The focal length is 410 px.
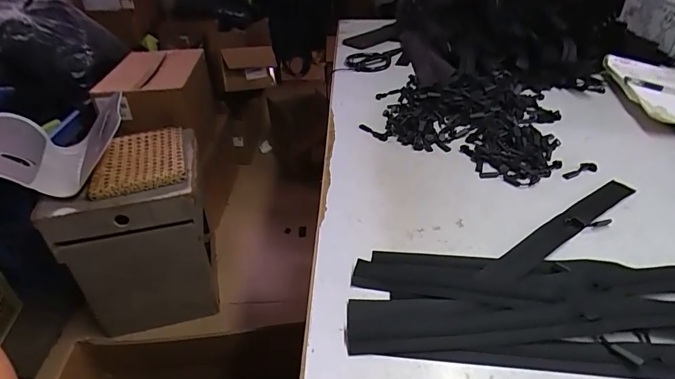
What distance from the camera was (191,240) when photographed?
1135mm

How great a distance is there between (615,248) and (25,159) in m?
1.279

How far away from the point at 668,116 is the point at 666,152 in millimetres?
70

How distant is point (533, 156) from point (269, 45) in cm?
146.6

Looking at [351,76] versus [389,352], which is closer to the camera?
[389,352]

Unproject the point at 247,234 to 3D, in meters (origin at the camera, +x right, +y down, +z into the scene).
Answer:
(-0.392, 0.196, 1.808)

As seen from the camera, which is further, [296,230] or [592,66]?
[296,230]

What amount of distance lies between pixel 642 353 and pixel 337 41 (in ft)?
2.969

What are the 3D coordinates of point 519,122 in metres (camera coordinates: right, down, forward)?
(0.295, -0.109, 0.673)

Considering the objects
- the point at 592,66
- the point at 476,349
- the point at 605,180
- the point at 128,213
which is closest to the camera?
the point at 476,349

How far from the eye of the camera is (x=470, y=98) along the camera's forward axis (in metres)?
0.726

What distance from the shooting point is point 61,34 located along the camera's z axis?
4.973 ft

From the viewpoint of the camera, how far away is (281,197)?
5.439 ft

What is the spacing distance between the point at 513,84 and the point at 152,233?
3.090 ft

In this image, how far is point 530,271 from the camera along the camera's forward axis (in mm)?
429

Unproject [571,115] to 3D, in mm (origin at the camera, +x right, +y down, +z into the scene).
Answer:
(406, -129, 718)

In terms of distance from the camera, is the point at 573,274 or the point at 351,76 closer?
the point at 573,274

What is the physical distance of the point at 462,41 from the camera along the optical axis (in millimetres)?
898

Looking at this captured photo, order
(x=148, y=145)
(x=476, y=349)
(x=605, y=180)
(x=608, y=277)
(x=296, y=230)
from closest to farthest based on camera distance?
(x=476, y=349)
(x=608, y=277)
(x=605, y=180)
(x=148, y=145)
(x=296, y=230)

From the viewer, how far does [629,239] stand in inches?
18.90

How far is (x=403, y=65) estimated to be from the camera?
0.926 metres

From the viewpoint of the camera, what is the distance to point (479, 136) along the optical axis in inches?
25.42

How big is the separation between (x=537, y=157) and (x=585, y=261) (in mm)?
208
